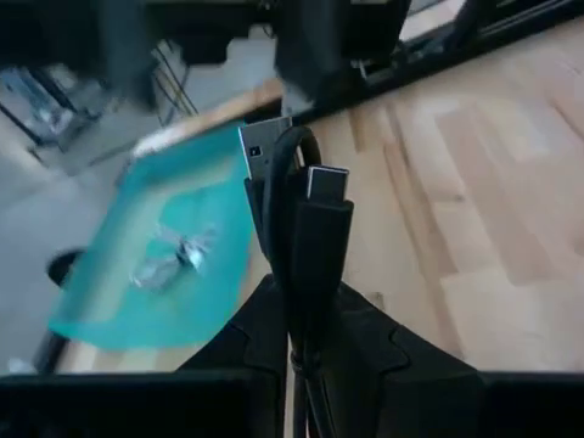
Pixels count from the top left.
<question>Could you estimate how far the spot at (40, 327) is from the camera in m? A rough figure will do. Tell me briefly.</question>
<answer>Roughly 2.10 meters.</answer>
<question>Which is closer to the camera if you compare the spot at (582, 288) and the spot at (189, 29)? Tell me briefly.</question>
<answer>It looks like the spot at (189, 29) is nearer.</answer>
<question>Is the spot at (212, 237) further back in the scene than the spot at (413, 276)? Answer yes or no.</question>
<answer>Yes.</answer>
<question>From where the camera is, is the spot at (526, 135) the more distant one compared to the spot at (85, 264)? Answer yes or no.</question>
<answer>No.</answer>
